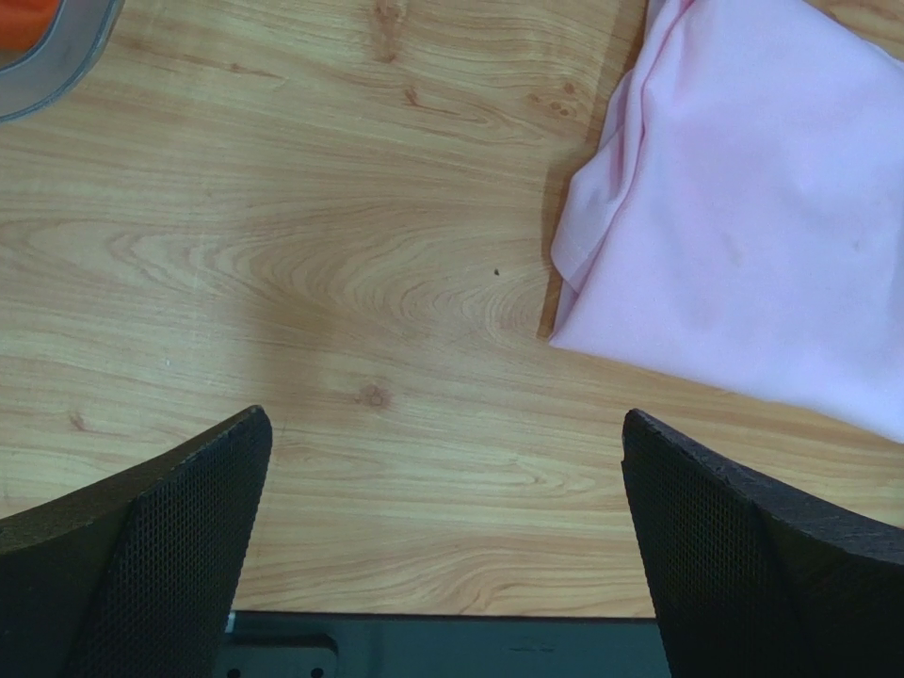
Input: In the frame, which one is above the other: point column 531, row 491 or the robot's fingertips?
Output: the robot's fingertips
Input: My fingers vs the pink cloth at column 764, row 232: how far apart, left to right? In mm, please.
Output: right 158
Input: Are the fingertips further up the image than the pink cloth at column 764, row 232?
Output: no
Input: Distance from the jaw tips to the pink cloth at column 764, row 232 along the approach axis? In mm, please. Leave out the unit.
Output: 160
